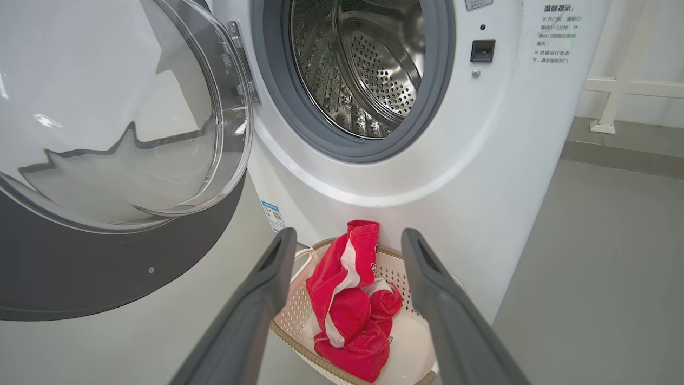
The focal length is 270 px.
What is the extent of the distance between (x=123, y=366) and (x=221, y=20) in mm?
700

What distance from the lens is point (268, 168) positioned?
1.964 feet

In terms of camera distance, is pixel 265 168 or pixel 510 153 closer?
pixel 510 153

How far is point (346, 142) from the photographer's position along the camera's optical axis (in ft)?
1.575

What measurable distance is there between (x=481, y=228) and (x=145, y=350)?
0.694 metres

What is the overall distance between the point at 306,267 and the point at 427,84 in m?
0.376

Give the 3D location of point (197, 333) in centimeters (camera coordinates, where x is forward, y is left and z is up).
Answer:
(55.8, 30.9, -30.1)

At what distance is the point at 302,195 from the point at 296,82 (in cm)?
22.9

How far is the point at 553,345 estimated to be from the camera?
17.71 inches

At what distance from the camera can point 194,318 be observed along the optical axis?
23.33 inches

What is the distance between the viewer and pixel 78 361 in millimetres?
536

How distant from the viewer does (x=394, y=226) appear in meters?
0.464

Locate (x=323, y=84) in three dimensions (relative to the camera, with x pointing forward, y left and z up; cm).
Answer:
(66.3, 4.6, 27.0)

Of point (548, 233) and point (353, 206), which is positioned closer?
point (353, 206)

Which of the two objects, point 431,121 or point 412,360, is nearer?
point 431,121

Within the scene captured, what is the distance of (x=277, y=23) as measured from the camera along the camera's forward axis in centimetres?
44.0

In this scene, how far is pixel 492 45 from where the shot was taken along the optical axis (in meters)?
0.268
